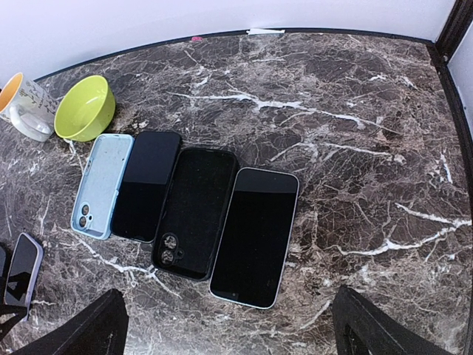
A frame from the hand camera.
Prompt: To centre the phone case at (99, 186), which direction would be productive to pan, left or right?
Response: left

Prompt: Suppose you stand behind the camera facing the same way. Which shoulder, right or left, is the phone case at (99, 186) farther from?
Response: right

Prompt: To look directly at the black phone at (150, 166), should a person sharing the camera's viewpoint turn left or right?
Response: left

